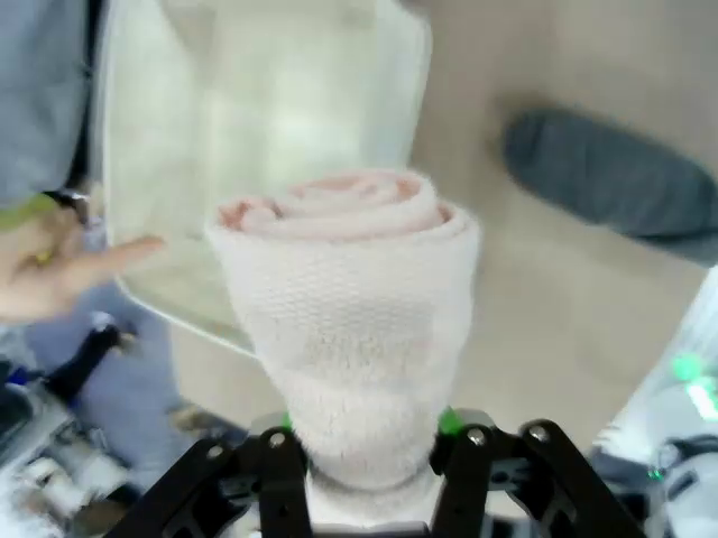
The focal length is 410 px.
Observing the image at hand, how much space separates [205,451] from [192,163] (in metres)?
0.35

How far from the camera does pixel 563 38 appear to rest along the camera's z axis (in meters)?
0.26

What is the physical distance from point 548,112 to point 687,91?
0.16 meters

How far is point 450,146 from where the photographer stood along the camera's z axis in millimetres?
333

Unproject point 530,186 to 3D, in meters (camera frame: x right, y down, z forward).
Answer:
(0.123, -0.064, 0.271)

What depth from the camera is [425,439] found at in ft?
0.38

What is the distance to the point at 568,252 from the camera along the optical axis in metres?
0.34

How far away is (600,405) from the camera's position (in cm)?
39.4

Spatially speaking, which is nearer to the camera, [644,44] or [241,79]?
[644,44]

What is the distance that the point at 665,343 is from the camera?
1.115 ft

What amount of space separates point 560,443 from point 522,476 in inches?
0.60

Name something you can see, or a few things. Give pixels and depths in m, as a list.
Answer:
- towel [349,291]: 0.090 m

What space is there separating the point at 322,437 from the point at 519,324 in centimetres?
32.4

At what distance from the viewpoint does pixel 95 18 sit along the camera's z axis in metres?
0.35

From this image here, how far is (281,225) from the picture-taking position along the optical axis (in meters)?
0.10

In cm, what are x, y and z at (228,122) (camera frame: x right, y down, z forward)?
(-13.1, -15.3, 37.6)

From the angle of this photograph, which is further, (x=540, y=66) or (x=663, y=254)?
(x=663, y=254)

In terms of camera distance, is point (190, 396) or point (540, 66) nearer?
point (540, 66)
